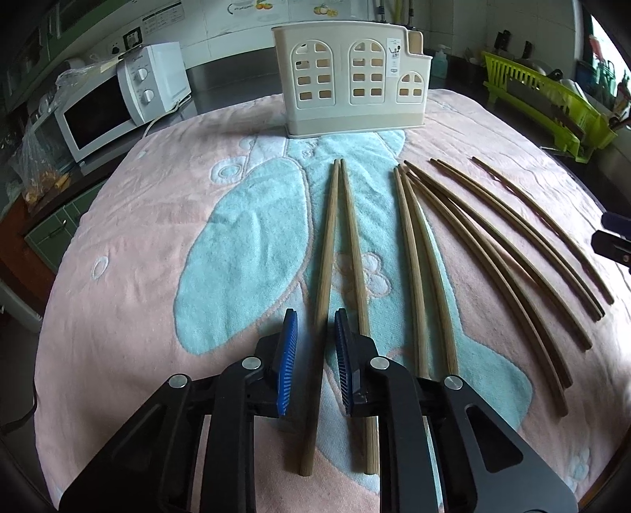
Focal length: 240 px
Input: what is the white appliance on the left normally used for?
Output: it's a microwave, used for heating up food.
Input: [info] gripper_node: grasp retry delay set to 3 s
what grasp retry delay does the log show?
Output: the log shows a grasp retry delay of 3 s.
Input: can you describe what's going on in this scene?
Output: a table covered with a pink and light blue cloth has a bunch of chopsticks laid out on it, with a cream plastic holder standing at the far end. two black grippers with blue tips reach in from the bottom of the view. around the table it looks like a kitchen, with a white microwave on the left and a green rack on the right.
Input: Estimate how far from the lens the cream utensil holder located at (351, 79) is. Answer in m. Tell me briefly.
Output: About 0.223 meters from the camera.
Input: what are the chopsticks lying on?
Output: a pink and light blue cloth
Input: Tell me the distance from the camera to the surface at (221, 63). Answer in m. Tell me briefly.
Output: I'd estimate 0.694 meters.
